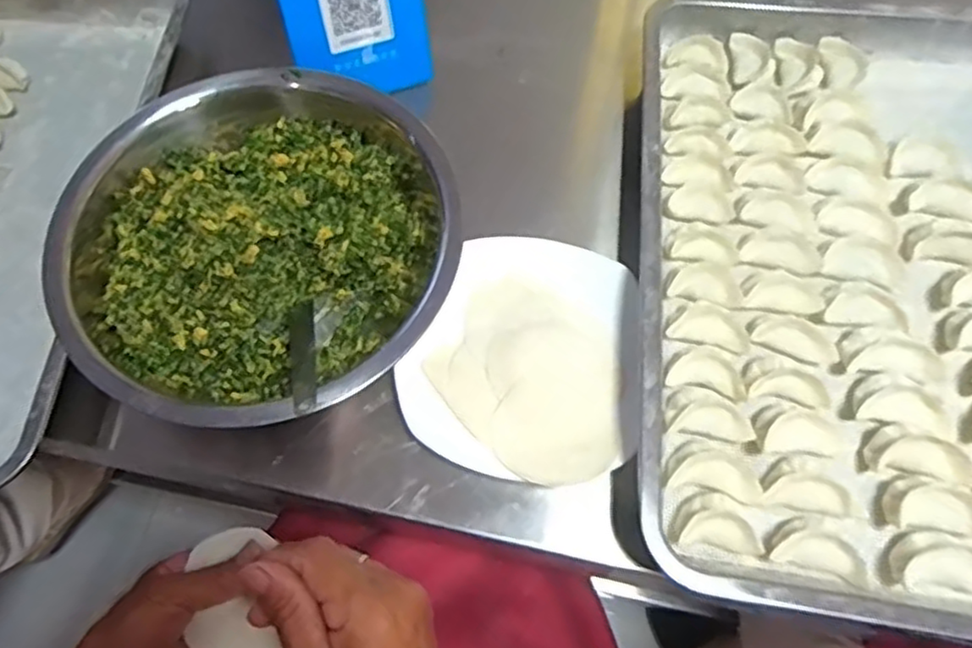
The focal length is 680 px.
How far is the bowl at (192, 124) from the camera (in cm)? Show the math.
Opposite edges: (44, 248), (462, 248)
Actual size ≈ 31.0 cm
Apparent size = 462 - 44 = 418 px
Distance from the camera = focal length * actual size / apparent size = 680 * 31.0 / 418 = 50.4 cm
